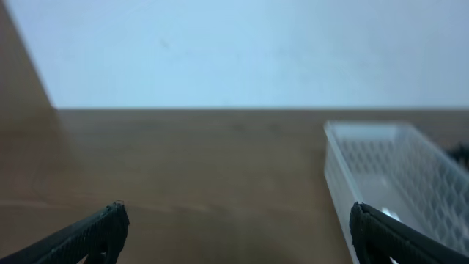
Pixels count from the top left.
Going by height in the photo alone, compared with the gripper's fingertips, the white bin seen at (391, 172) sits higher.
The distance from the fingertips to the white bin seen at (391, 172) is 0.365 meters.
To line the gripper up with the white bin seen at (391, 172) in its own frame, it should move 0.242 meters to the right and 0.145 meters down.
